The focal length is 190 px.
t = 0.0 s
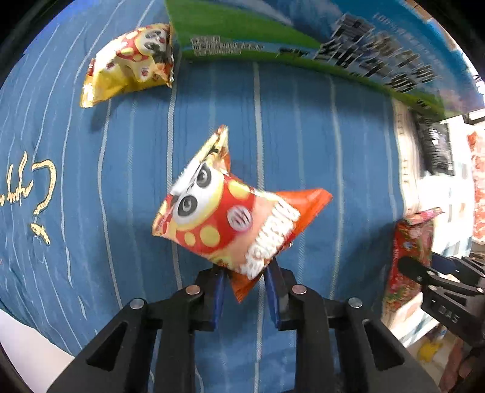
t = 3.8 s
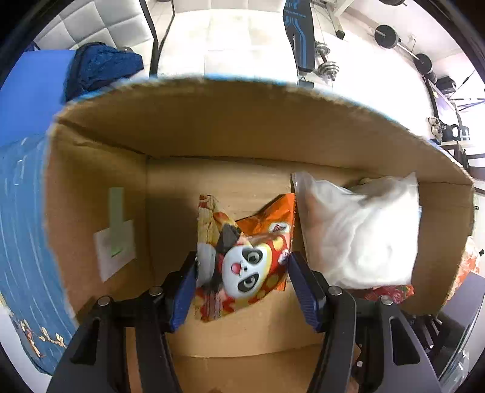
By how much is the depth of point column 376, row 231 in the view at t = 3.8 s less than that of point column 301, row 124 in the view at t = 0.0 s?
0.025 metres
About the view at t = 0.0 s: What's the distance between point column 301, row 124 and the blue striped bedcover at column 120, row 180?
0.156 metres
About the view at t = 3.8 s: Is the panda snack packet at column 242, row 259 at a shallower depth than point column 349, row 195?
yes
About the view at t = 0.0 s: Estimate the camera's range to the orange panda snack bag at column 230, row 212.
0.085 metres
